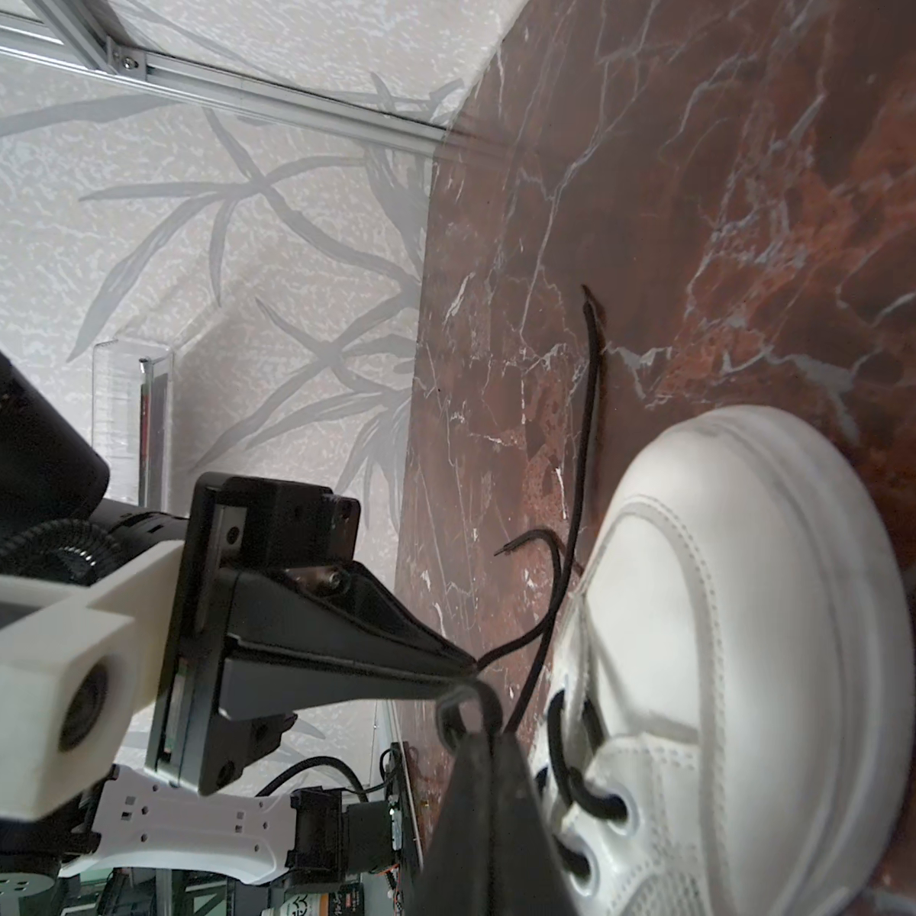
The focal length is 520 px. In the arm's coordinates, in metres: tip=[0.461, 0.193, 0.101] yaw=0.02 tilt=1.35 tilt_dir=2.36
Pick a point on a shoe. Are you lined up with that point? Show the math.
Shoe: pixel (724, 746)
Spot straight below the gripper: (663, 741)
Gap right in the picture ~ 0.009 m
Gap up in the picture ~ 0.000 m
Picture right, in the arm's axes = (cos(yaw), sin(yaw)) = (cos(0.02), sin(0.02)) = (1.000, 0.020)
Picture up, in the arm's axes = (-sin(yaw), cos(yaw)) = (-0.020, 1.000)
Move = gap right * picture right + gap up * picture up = 0.009 * (1.000, 0.020) + 0.000 * (-0.020, 1.000) = (0.009, 0.000) m
New position = tip + move = (0.461, 0.193) + (0.009, 0.000) = (0.470, 0.193) m
Distance to move = sqrt(0.009**2 + 0.000**2) = 0.009 m
Lined up (within 0.02 m)? 0.009 < 0.02, so yes
